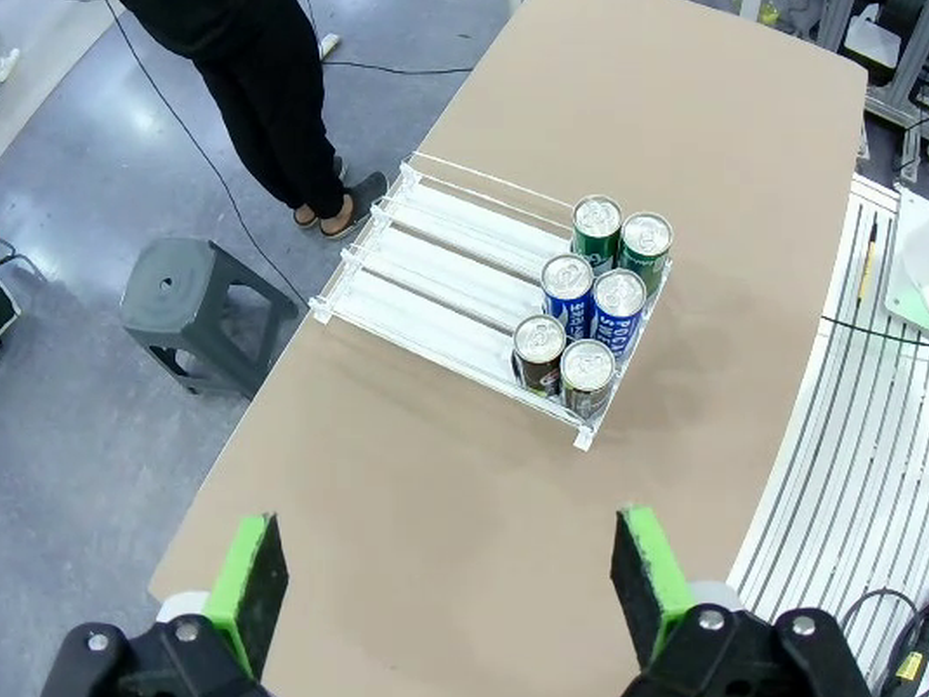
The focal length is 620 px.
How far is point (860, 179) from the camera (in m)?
0.891
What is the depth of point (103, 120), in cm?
244.5
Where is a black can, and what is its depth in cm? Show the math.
Pixel: (539, 339)
Endpoints: (515, 353), (560, 356)
Span in the image = √((560 - 515)² + (356 - 353)²) = 45 px
Physical span ≈ 4.4 cm
Depth = focal length × physical span / span in the image = 620 × 4.4 / 45 = 60.6 cm
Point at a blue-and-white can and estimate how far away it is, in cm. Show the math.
Pixel: (565, 275)
Endpoints: (546, 297), (591, 297)
Span in the image = 591 - 546 = 45 px
Physical span ≈ 4.4 cm
Depth = focal length × physical span / span in the image = 620 × 4.4 / 45 = 60.6 cm
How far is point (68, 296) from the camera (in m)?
2.049
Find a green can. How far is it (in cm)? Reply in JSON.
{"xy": [646, 232], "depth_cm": 60.6}
